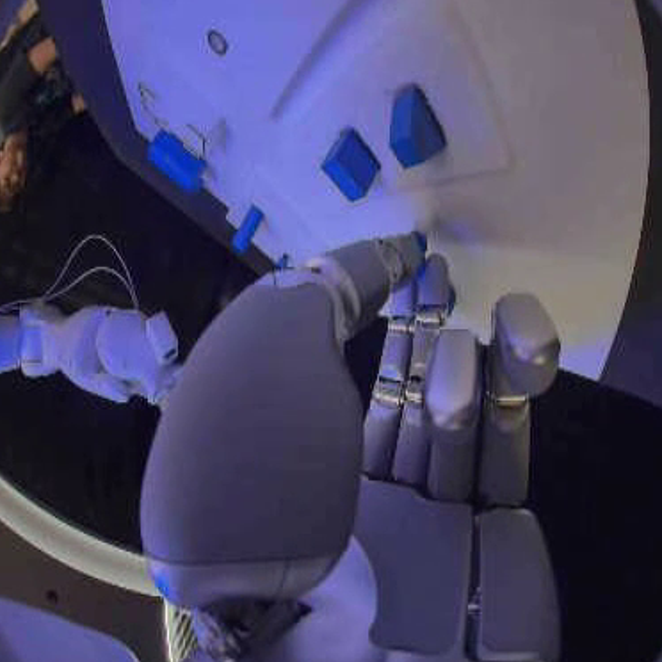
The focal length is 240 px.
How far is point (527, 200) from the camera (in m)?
0.077
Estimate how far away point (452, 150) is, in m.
0.079
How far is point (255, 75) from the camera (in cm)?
9.0
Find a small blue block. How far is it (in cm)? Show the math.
Position in the image: (349, 161)
Opposite edges: (333, 144), (369, 186)
Apparent size = sqrt((369 - 333)^2 + (186 - 144)^2) = 55 px
True size ≈ 2.3 cm
Depth = focal length * true size / apparent size = 240 * 2.3 / 55 = 10.0 cm
